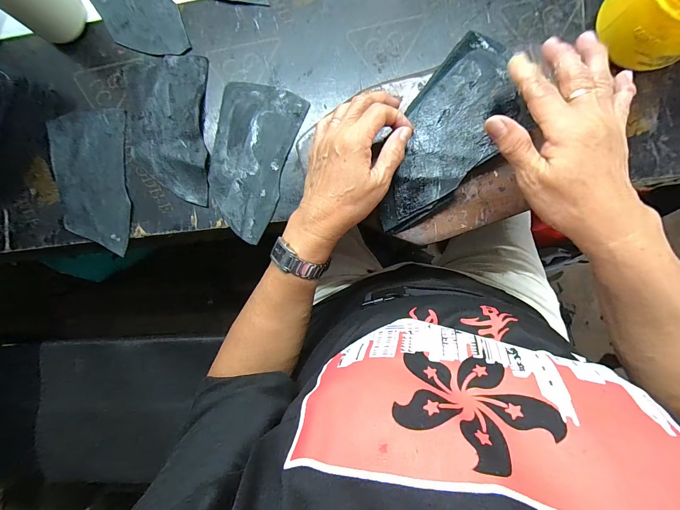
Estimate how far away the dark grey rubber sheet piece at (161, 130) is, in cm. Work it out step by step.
Edge pixels: (186, 54), (187, 202)
Actual span ≈ 16.8 cm
Apparent span = √((187 - 186)² + (202 - 54)²) = 148 px
Focal length ≈ 300 px
Depth = focal length × actual span / apparent span = 300 × 16.8 / 148 = 34.1 cm
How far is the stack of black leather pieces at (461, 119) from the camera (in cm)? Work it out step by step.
Edge pixels: (379, 215), (516, 89)
Actual span ≈ 18.3 cm
Apparent span = √((516 - 379)² + (215 - 89)²) = 186 px
Depth = focal length × actual span / apparent span = 300 × 18.3 / 186 = 29.5 cm
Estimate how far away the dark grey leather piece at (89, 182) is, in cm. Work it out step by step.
Edge pixels: (111, 108), (120, 256)
Actual span ≈ 17.1 cm
Apparent span = √((120 - 111)² + (256 - 108)²) = 148 px
Depth = focal length × actual span / apparent span = 300 × 17.1 / 148 = 34.7 cm
